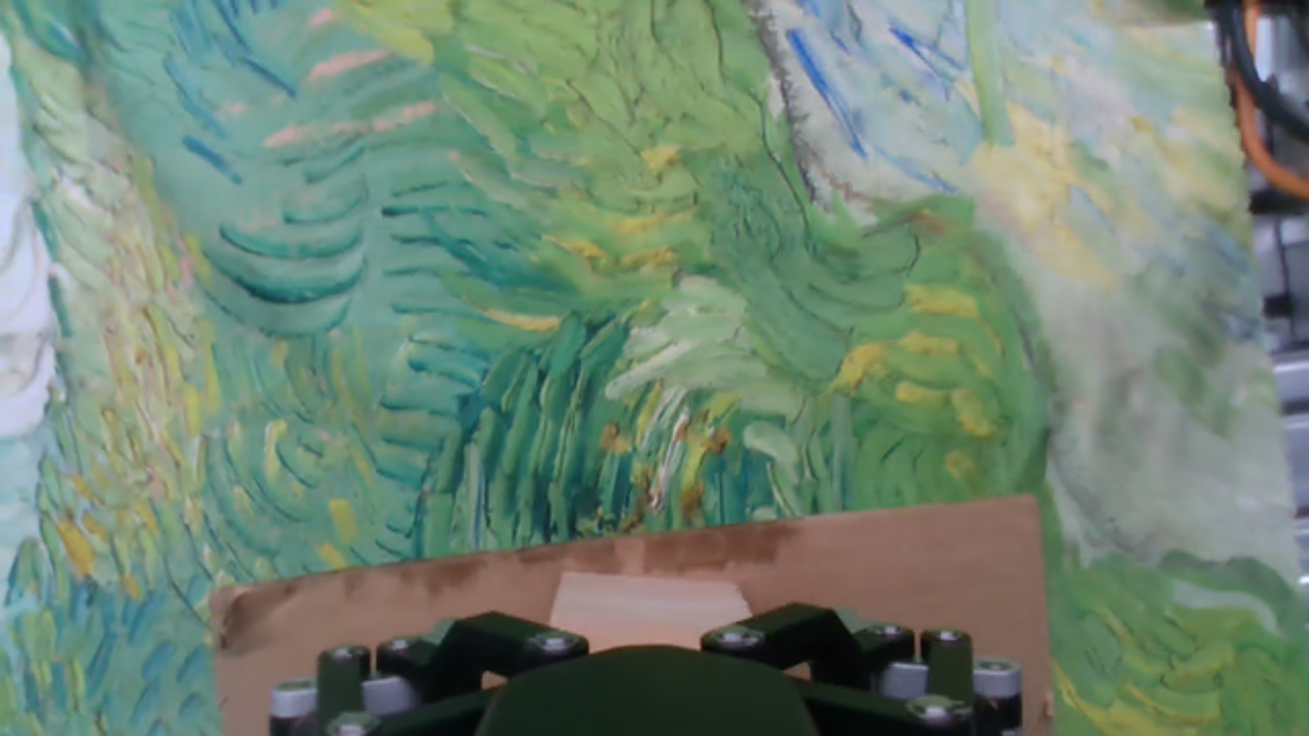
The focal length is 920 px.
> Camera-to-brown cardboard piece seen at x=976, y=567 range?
33.0 cm
